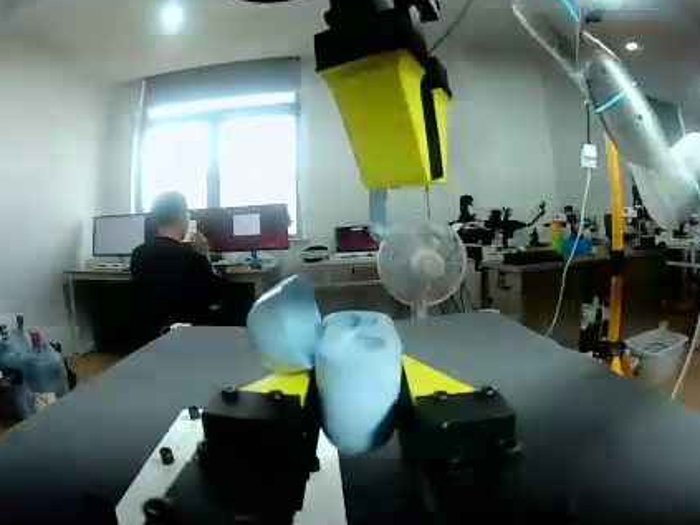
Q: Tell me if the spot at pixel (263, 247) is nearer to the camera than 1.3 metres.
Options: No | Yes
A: No
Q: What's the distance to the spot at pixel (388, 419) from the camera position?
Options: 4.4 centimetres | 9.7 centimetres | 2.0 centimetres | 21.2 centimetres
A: 9.7 centimetres
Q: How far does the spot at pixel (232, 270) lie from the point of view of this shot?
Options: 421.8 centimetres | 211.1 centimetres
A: 211.1 centimetres
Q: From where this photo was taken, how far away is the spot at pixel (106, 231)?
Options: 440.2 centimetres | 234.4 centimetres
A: 234.4 centimetres
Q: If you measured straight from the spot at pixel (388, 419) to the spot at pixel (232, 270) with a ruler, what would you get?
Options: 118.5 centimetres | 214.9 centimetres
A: 214.9 centimetres
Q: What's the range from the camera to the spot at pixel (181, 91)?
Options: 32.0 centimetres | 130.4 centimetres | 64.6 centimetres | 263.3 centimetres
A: 263.3 centimetres
